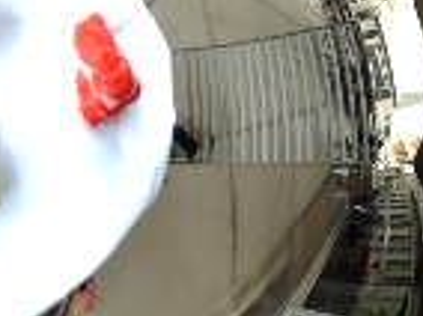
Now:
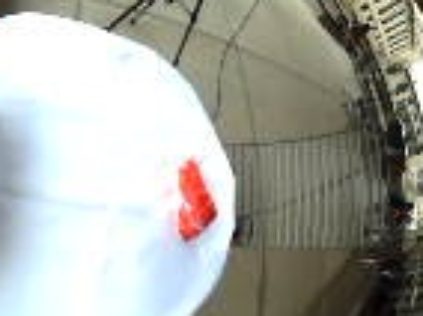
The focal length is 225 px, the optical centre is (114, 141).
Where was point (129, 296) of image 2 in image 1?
[13, 204]
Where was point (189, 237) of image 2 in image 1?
[97, 117]
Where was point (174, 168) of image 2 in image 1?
[74, 21]
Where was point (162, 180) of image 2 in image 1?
[54, 35]
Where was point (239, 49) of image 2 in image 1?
out of view
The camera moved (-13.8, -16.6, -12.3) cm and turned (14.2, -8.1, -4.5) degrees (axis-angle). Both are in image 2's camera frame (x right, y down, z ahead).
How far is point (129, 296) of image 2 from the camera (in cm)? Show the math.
Match in image 1: (13, 204)
Lens distortion: too large to triangulate
Depth by eye ≈ 39.7 cm
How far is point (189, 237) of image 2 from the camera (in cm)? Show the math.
Match in image 1: (97, 117)
Lens distortion: too large to triangulate
Depth by eye ≈ 45.4 cm
